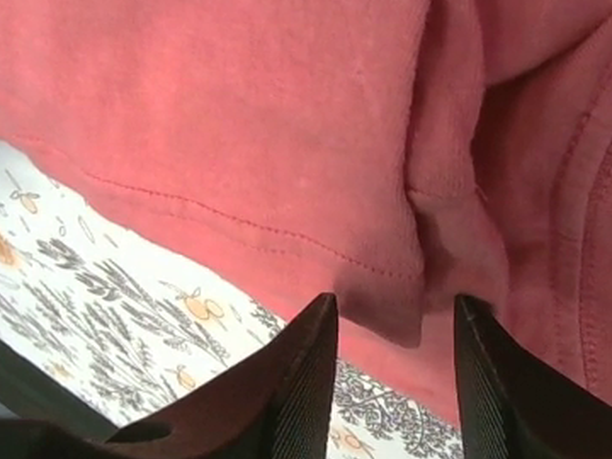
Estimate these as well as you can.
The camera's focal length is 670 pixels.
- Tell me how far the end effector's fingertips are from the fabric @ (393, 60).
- 0.059 m
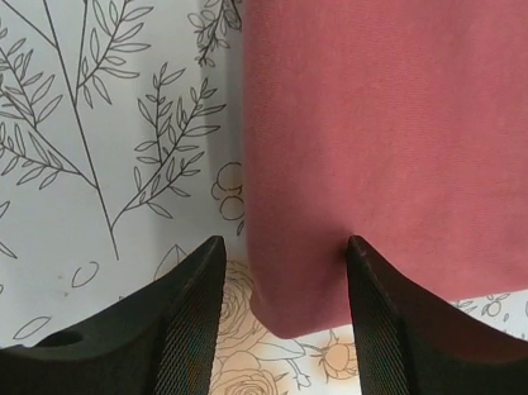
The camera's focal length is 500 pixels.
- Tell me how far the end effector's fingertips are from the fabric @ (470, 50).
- 0.081 m
